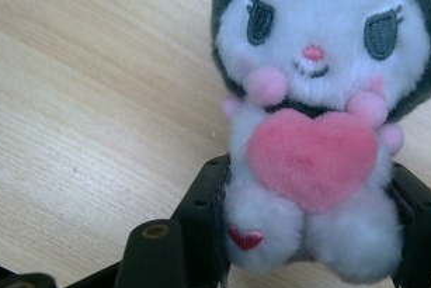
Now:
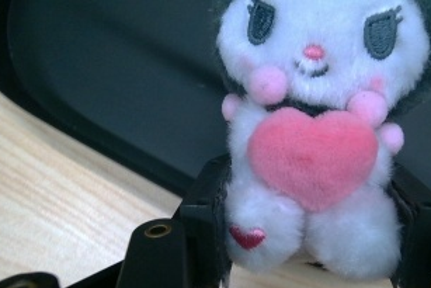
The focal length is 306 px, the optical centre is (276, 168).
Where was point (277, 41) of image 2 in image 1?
moved
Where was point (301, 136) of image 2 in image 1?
moved
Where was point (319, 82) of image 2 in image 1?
moved
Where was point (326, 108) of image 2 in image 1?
moved
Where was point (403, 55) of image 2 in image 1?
moved
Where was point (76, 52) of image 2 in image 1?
out of view
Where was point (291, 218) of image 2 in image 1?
moved
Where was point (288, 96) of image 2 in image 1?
moved
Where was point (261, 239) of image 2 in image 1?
moved
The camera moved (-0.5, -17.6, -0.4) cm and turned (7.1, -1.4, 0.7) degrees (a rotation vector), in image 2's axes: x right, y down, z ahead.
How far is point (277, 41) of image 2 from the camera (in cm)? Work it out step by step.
Same point in image 1: it moved, so can't triangulate
Estimated depth ≈ 6.7 cm
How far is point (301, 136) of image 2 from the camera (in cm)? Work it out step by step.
Same point in image 1: it moved, so can't triangulate
Estimated depth ≈ 6.2 cm
